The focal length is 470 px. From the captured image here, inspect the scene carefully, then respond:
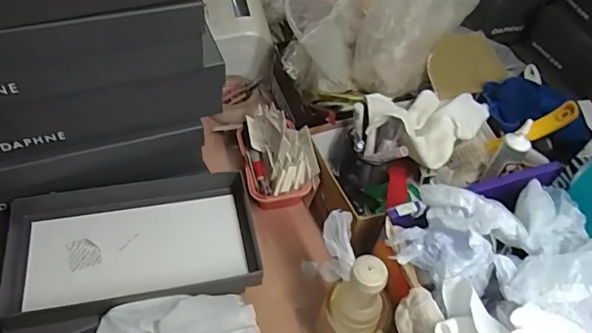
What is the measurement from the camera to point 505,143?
2.394 feet

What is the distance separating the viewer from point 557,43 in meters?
0.928

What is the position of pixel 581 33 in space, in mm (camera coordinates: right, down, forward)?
(518, -243, 882)

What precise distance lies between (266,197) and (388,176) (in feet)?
0.690

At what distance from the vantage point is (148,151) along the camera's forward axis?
64.3 cm

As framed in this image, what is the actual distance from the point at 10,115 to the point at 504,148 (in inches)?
26.52

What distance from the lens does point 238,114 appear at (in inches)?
35.15

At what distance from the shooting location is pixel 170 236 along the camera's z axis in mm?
638

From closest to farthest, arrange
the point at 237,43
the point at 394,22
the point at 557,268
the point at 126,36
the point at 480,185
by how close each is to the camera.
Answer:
the point at 126,36 → the point at 557,268 → the point at 480,185 → the point at 394,22 → the point at 237,43

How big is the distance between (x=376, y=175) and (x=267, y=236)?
0.208 metres

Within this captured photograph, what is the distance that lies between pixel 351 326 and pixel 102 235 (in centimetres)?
34.4

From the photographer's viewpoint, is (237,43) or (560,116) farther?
(237,43)

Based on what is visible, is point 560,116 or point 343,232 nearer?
point 343,232

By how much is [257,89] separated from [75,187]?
0.409 m

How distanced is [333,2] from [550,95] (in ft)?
1.321

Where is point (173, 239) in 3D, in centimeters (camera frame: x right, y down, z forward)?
(-16.6, 9.9, 63.5)

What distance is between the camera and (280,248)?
0.748 m

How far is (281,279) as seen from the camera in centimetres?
73.1

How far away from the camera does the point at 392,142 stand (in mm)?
749

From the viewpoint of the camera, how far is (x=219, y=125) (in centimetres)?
88.8

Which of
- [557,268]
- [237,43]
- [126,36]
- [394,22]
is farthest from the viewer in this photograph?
[237,43]

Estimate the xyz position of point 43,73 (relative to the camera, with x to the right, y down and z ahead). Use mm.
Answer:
(-271, -100, 494)

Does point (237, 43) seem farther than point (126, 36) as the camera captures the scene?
Yes
